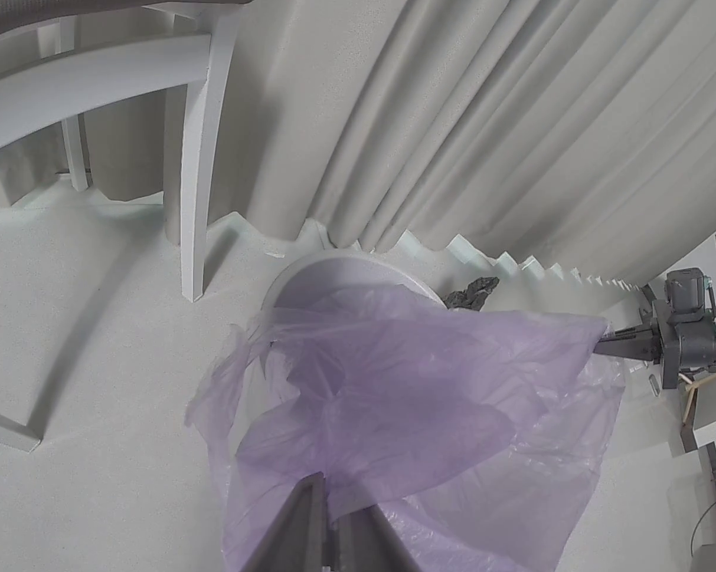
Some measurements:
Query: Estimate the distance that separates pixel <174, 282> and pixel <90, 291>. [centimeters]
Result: Close to 14.4 cm.
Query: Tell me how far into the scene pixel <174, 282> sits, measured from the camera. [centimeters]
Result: It's about 46.3 cm away.
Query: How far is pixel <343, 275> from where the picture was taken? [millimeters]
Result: About 352 mm.
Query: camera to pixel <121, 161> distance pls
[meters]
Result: Maybe 0.420 m.
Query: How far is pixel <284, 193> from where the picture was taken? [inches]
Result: 20.8 in from the camera.
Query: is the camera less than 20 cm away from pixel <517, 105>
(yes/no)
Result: no
